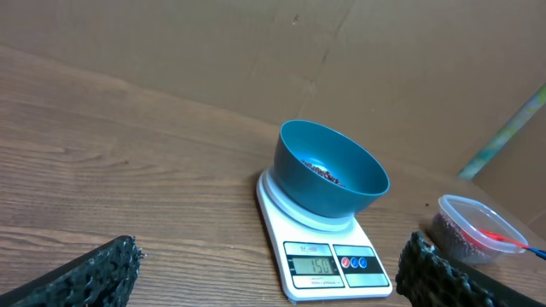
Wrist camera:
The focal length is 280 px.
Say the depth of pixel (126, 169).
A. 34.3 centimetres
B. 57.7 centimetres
A
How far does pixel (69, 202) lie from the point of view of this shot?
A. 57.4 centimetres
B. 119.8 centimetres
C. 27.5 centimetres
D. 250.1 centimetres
C
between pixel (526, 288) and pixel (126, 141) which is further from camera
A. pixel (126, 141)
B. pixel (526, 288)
B
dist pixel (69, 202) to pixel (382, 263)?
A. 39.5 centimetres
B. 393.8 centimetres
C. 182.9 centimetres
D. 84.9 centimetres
A
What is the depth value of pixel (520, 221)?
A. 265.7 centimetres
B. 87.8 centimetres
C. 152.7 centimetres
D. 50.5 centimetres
B
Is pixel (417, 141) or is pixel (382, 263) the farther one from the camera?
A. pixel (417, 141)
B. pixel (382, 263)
A
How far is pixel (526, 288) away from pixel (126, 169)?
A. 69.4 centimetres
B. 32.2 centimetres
A
